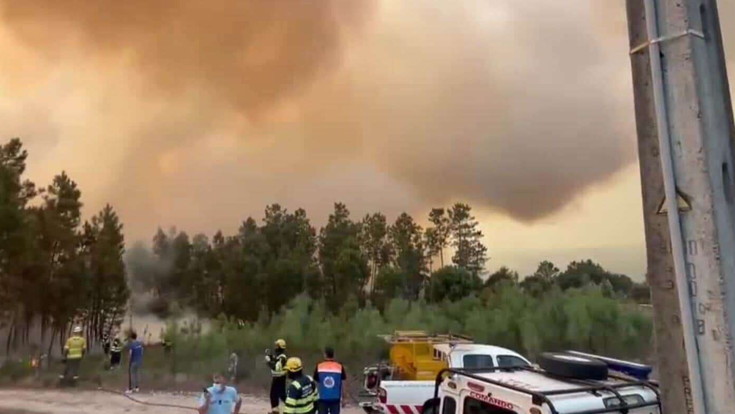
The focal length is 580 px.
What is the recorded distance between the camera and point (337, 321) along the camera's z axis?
20.0m

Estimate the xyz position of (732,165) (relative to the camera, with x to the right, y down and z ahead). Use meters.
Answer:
(1.43, -0.16, 2.37)

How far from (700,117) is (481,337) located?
17.1 meters

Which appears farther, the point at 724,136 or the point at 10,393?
the point at 10,393

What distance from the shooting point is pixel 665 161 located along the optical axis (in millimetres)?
2363

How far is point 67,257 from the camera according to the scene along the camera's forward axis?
27.4m

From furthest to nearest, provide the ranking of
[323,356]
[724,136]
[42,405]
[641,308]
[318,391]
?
[641,308], [323,356], [42,405], [318,391], [724,136]

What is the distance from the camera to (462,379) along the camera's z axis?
5866mm

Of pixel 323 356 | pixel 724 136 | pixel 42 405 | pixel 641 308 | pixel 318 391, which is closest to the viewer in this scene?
pixel 724 136

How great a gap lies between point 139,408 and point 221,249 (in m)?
27.7

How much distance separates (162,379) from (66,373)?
2.57m

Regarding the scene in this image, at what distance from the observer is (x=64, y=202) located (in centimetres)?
2708

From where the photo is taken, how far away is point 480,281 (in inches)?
1540

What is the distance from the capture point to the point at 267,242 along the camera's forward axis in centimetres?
3750

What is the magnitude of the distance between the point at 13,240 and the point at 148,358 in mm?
7916

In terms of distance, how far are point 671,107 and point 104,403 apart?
13.9 metres

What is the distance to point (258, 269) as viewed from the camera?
35.7 metres

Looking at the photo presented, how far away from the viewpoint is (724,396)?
225cm

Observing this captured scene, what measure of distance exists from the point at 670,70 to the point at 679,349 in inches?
43.9

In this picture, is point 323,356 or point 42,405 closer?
point 42,405

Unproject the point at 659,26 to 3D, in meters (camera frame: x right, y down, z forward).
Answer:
(1.20, -0.75, 2.47)

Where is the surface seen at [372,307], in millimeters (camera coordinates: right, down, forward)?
(155, 3771, 22069)

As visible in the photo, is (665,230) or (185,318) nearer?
(665,230)
